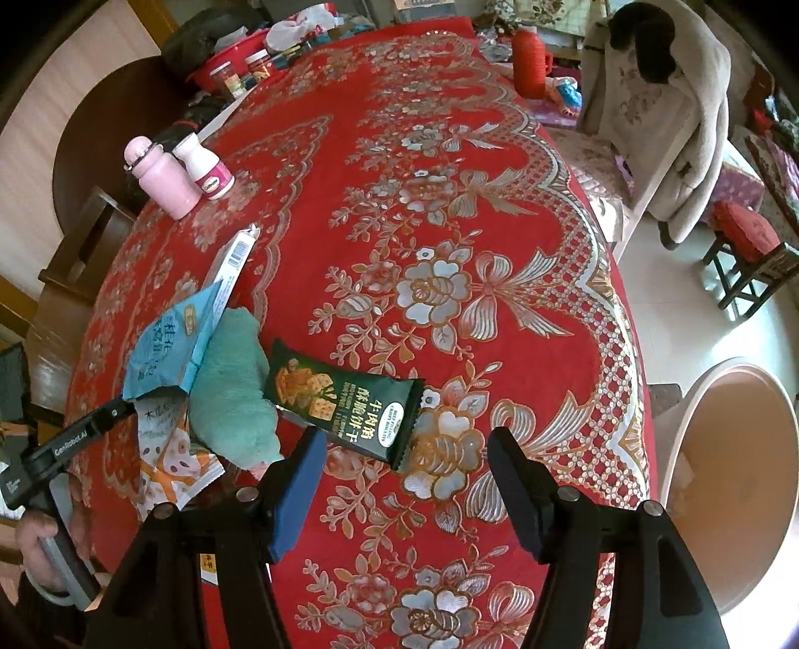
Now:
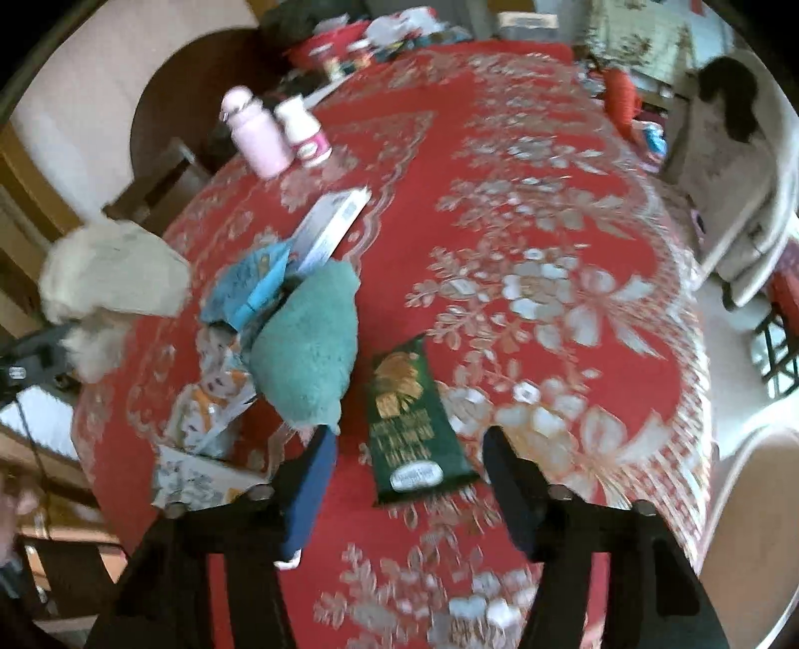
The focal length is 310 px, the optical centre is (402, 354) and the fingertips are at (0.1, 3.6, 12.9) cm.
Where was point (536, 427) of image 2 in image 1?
[443, 430]
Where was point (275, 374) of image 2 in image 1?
[210, 427]
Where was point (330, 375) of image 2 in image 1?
[260, 413]
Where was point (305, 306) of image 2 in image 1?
[220, 360]
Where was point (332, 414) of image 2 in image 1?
[273, 447]
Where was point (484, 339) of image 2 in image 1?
[382, 353]
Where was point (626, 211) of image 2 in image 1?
[526, 184]
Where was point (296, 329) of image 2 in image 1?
[218, 382]
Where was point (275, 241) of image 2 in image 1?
[193, 287]
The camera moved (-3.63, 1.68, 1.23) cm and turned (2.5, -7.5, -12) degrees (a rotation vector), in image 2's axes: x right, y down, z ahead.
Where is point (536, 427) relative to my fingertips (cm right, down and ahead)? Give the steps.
Same point in image 1: (443, 430)
Lens distortion: too large to triangulate
Estimated depth ~ 14.7 cm
Right of the camera ~ 7.0 cm
Down from the camera ~ 3.8 cm
From the fingertips = (right, down, depth) - fingertips = (7.0, 3.8, 14.7) - (0.1, 3.6, 12.9) = (6.9, 0.2, 1.8) cm
Would the fingertips close on that exact spot? no
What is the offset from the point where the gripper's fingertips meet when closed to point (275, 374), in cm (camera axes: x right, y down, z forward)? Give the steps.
Same point in image 1: (210, 427)
Lens distortion: too large to triangulate
Estimated depth ~ 14.3 cm
Right of the camera ~ -6.2 cm
Down from the camera ~ 1.0 cm
From the fingertips = (right, down, depth) - fingertips = (-6.2, 1.0, 14.3) - (0.1, 3.6, 12.9) = (-6.3, -2.6, 1.4) cm
Would the fingertips close on that exact spot? no
